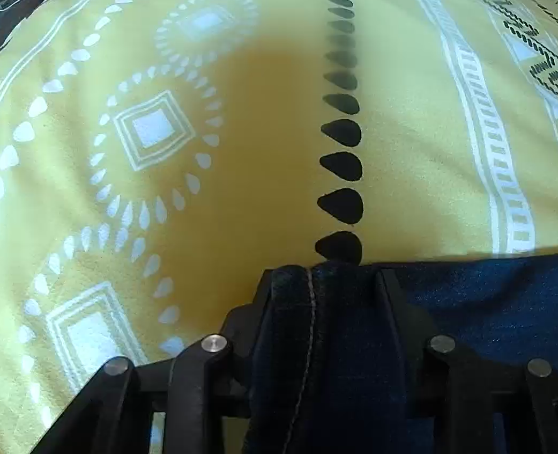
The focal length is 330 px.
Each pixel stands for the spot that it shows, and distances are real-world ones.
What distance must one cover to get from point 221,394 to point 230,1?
267mm

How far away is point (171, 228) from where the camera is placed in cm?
13.1

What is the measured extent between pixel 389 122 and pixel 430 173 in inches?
1.45

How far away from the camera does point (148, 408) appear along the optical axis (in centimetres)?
7.0

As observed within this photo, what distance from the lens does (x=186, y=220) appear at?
0.436 feet

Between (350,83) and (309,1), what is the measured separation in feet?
0.377

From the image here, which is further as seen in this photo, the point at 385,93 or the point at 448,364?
the point at 385,93

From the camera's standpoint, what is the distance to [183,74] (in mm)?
175

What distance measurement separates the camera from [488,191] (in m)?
0.144

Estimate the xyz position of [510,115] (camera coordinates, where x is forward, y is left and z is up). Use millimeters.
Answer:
(176, -157, 75)

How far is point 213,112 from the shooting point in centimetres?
16.0

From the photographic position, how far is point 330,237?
0.430 ft

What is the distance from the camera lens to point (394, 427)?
0.095 metres

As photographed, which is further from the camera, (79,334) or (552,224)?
(552,224)

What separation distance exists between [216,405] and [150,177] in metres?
0.107

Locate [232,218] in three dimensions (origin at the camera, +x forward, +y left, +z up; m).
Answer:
(0.134, 0.019, 0.003)

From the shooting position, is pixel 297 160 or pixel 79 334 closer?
pixel 79 334

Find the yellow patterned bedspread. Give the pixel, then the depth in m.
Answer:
[234, 103], 0.164 m
